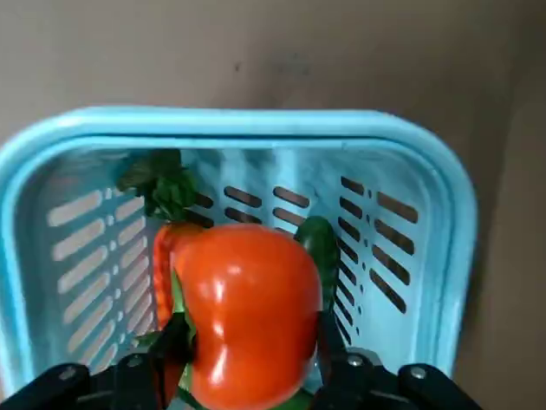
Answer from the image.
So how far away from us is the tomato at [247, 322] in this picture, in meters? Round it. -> 0.13 m.
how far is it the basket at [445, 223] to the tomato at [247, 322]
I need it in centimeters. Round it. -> 9 cm.
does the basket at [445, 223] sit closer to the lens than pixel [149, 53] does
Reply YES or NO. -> YES.
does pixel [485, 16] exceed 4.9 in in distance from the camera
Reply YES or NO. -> YES.
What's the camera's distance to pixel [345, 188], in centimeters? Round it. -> 26 cm.
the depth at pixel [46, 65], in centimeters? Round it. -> 25 cm.
